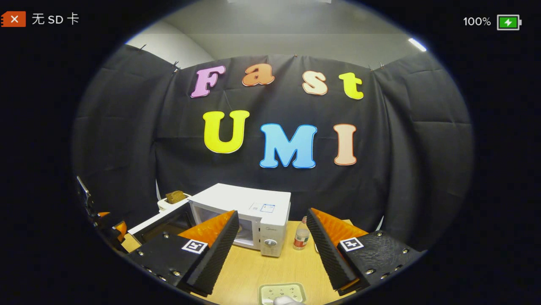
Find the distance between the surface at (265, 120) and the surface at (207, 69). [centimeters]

73.1 centimeters

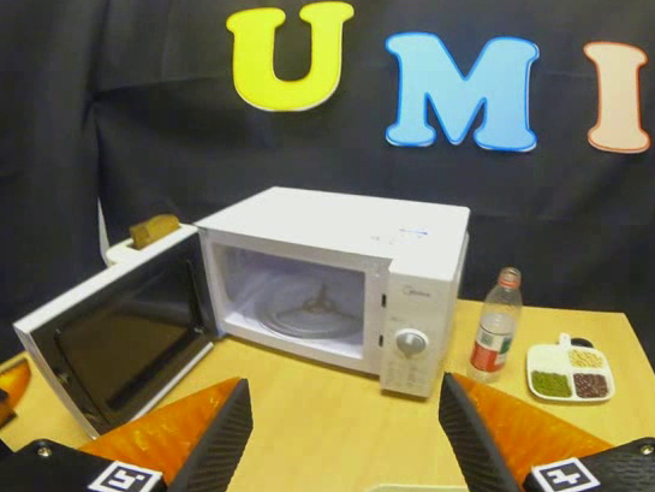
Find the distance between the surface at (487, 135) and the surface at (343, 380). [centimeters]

64.0 centimeters

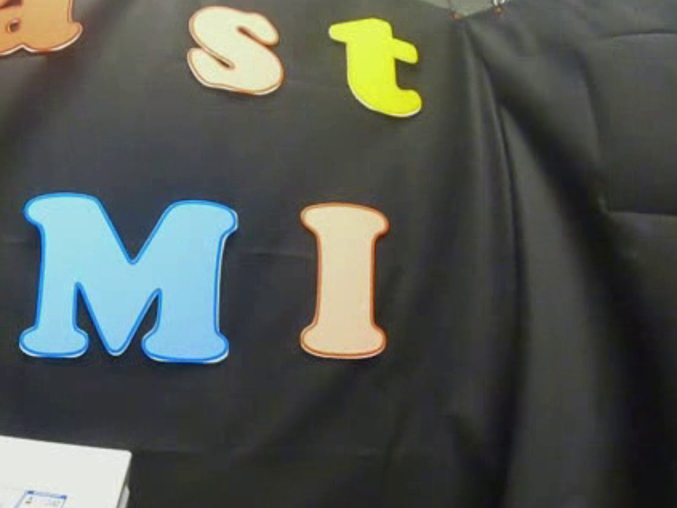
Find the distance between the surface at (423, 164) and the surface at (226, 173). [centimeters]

40.2 centimeters

